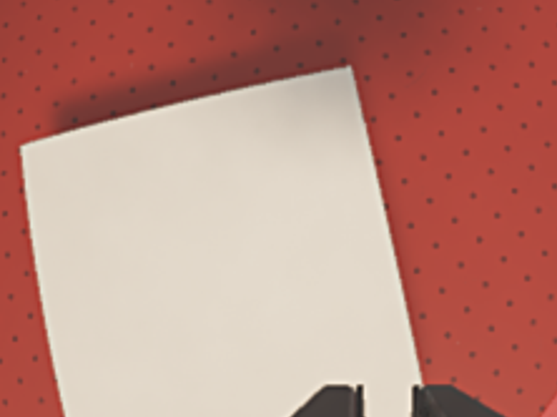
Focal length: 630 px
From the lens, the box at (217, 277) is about 25 centimeters away.
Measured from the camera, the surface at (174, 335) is 25 centimeters away.
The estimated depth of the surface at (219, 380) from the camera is 24 centimeters.
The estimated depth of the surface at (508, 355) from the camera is 27 centimeters.
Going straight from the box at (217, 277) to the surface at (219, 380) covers 4 centimeters.
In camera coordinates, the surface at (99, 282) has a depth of 25 centimeters.
